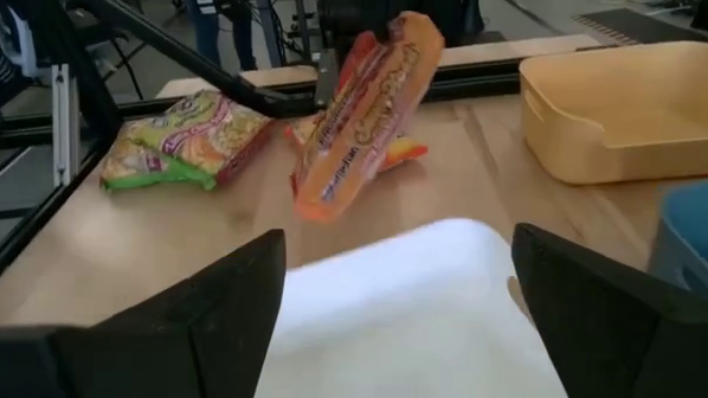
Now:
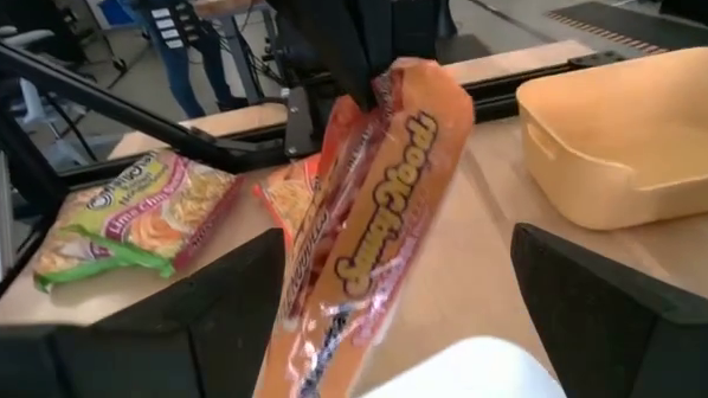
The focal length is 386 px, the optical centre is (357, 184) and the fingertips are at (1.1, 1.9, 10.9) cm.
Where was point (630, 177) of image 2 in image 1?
[601, 135]
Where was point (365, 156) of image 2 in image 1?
[375, 66]
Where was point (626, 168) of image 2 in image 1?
[598, 126]
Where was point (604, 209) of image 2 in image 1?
[578, 163]
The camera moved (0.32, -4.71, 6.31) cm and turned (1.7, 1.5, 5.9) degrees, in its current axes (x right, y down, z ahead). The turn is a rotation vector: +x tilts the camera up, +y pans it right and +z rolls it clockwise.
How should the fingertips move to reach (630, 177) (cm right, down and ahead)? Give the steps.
Same point in image 1: (601, 135)
Lens distortion: small
With the camera's turn undone = (601, 135) rotated by (-1.7, -1.5, -5.9) degrees = (581, 123)
Disparity in y = 123 - 177 = -54 px
Pixels from centre = 123 - 184 = -61 px
Depth = (focal length * move down - pixels from centre * move ahead) / disparity = (386 * (-4.71) - (-61) * 6.31) / (-54) = (-1818.06 - (-384.91)) / (-54) = -1433.15 / (-54) = 26.5 cm
Right of the camera ~ 19.0 cm
Down from the camera ~ -0.5 cm
Offset = (right, down, depth) - fingertips = (19.0, -0.5, 26.5) - (1.1, 1.9, 10.9) = (17.9, -2.4, 15.6) cm
Between the fingers? no
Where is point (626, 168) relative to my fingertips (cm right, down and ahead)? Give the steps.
Same point in image 1: (598, 126)
Lens distortion: small
With the camera's turn undone = (598, 126) rotated by (-1.7, -1.5, -5.9) degrees = (577, 115)
Disparity in y = 115 - 168 = -53 px
Pixels from centre = 115 - 184 = -69 px
Depth = (focal length * move down - pixels from centre * move ahead) / disparity = (386 * (-4.71) - (-69) * 6.31) / (-53) = (-1818.06 - (-435.39)) / (-53) = -1382.67 / (-53) = 26.1 cm
Right of the camera ~ 18.5 cm
Down from the camera ~ -1.1 cm
Offset = (right, down, depth) - fingertips = (18.5, -1.1, 26.1) - (1.1, 1.9, 10.9) = (17.4, -3.0, 15.2) cm
Between the fingers? no
